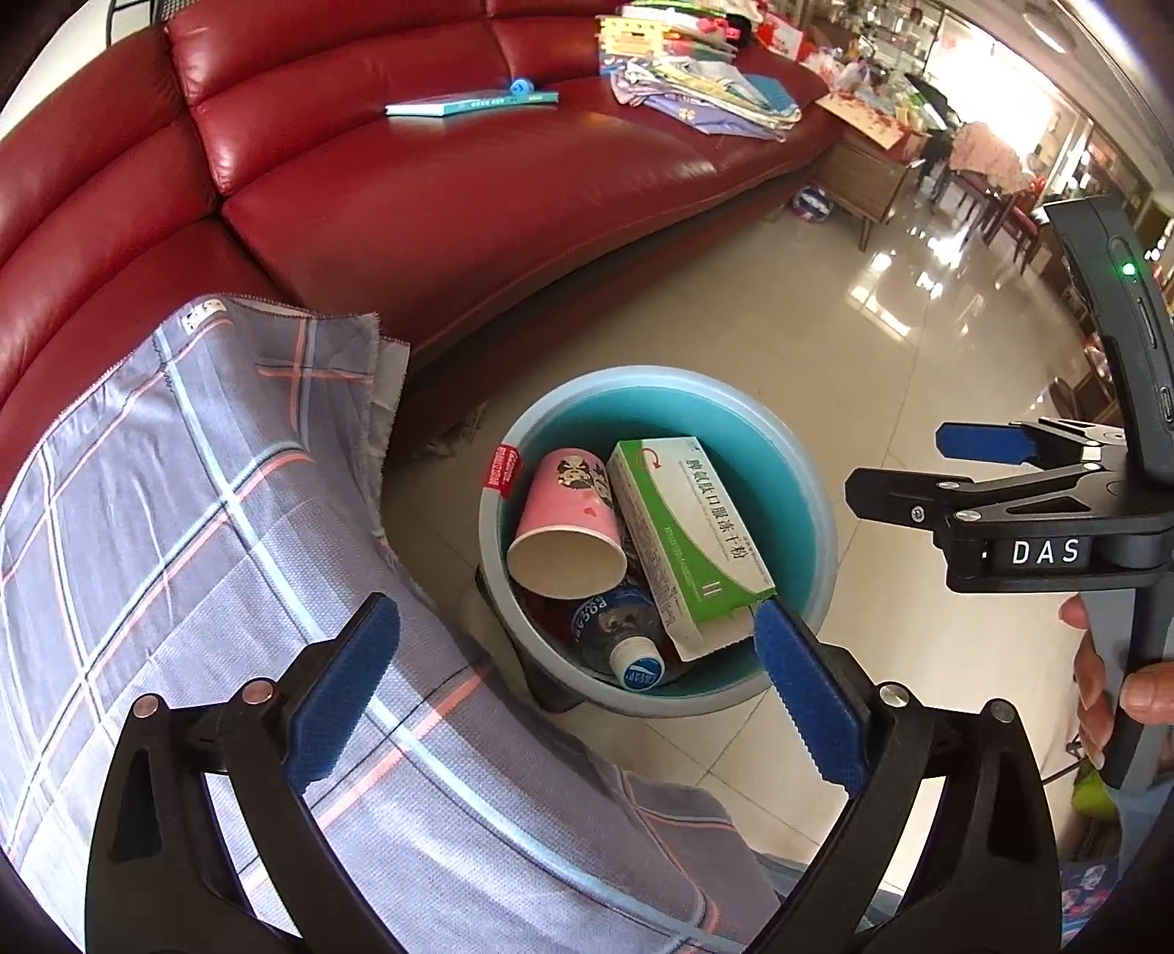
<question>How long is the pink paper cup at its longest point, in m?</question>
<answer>0.098</answer>
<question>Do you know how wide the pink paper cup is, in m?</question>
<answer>0.063</answer>
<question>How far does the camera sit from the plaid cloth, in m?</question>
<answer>0.179</answer>
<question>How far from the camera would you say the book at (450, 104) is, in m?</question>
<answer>0.553</answer>
